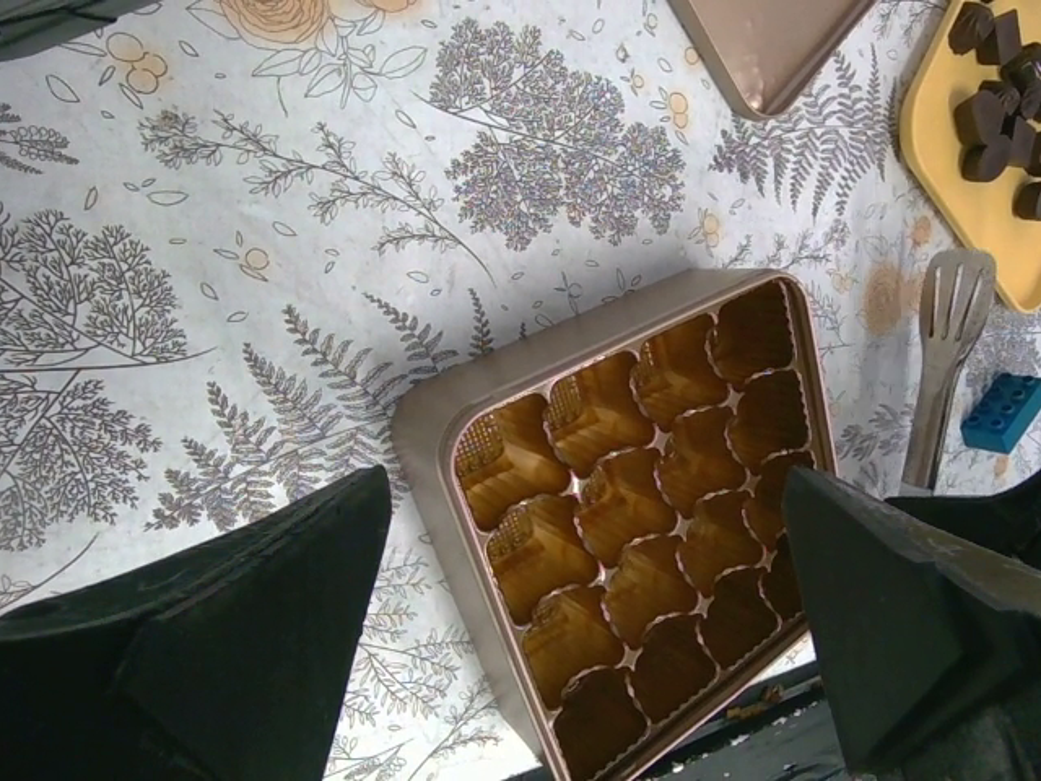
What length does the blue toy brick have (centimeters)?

6.6 cm.

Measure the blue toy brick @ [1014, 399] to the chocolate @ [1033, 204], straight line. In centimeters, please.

14.1 cm.

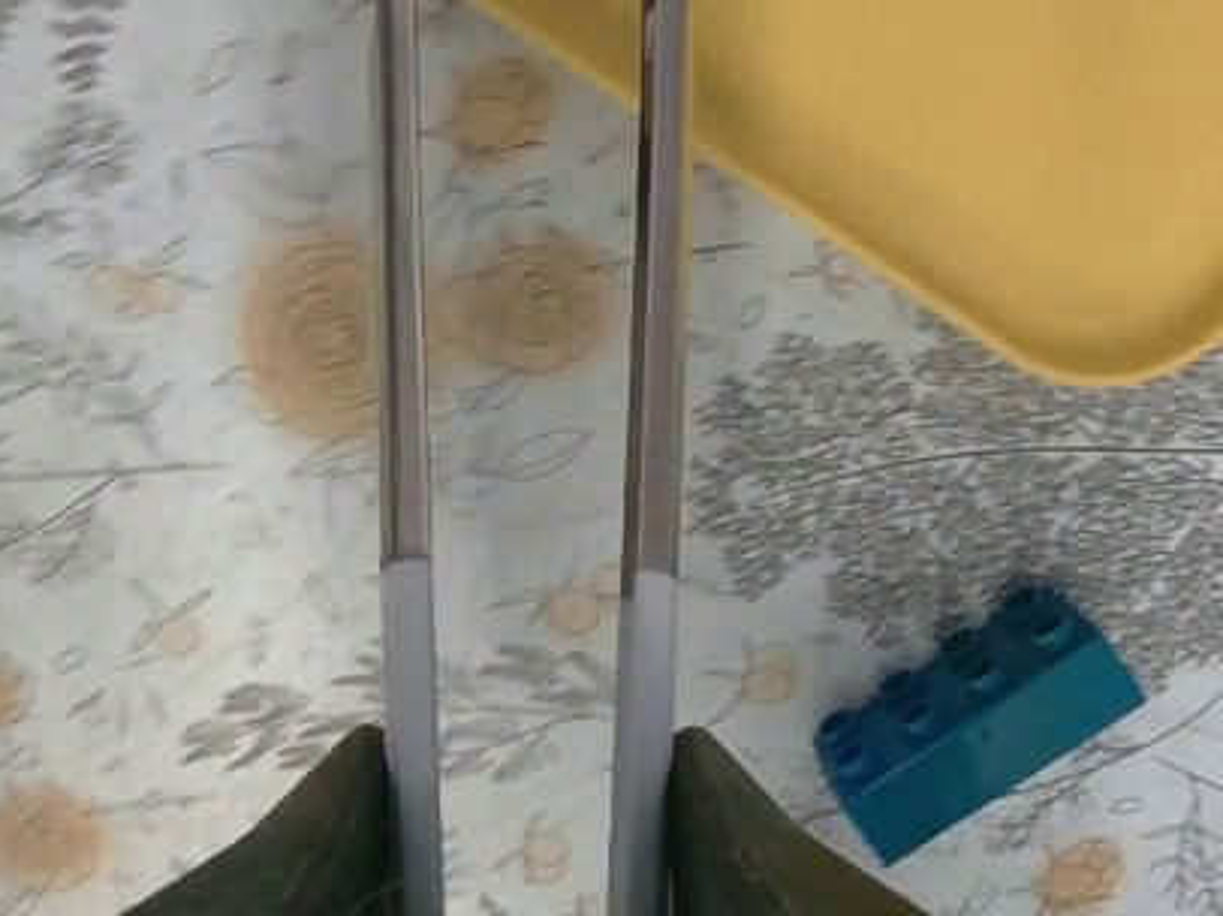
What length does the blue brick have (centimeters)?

6.1 cm.

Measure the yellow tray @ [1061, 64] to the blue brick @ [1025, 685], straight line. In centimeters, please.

12.2 cm.

